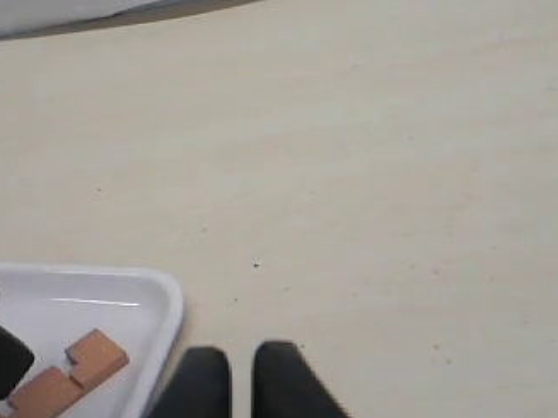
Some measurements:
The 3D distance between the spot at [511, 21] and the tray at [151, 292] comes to 12.2 inches.
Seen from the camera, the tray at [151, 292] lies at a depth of 16.0 inches.
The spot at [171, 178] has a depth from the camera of 19.3 inches.
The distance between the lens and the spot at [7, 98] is 23.9 inches.
